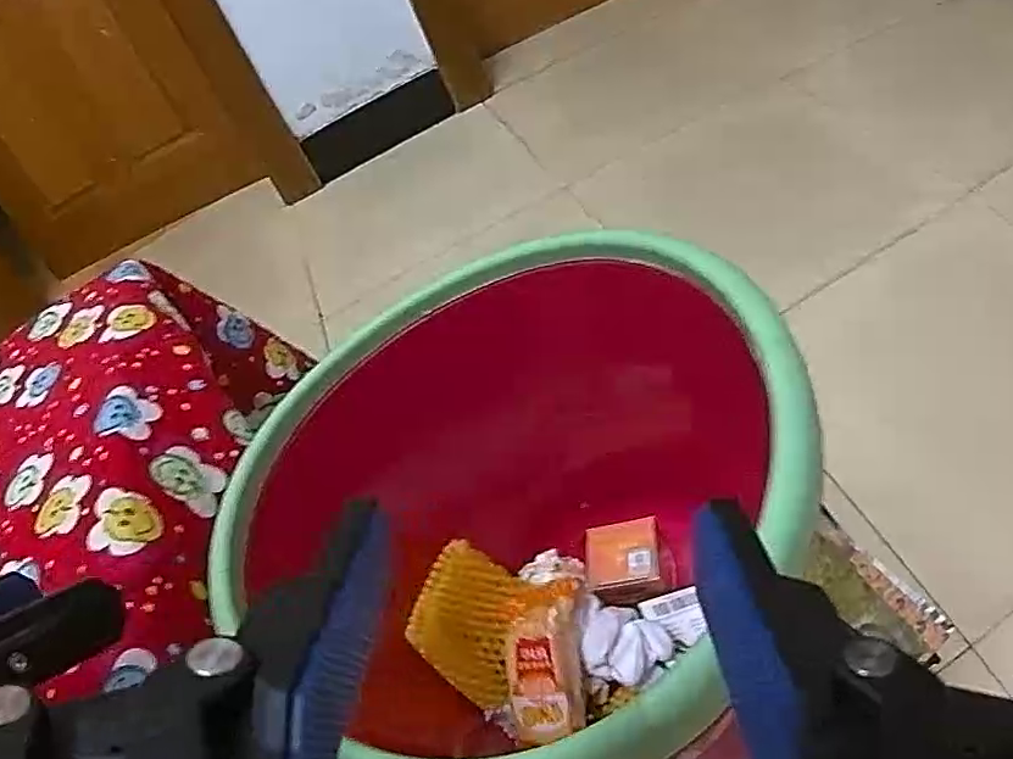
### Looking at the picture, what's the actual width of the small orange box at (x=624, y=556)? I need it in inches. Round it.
Approximately 2 in.

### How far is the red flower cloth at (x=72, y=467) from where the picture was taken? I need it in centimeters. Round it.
The red flower cloth at (x=72, y=467) sits about 31 cm away.

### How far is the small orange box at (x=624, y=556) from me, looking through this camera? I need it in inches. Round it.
Roughly 17 in.

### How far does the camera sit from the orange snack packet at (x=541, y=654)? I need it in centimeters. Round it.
39 cm.

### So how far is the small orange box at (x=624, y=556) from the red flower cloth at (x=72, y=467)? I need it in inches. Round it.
Somewhere around 12 in.

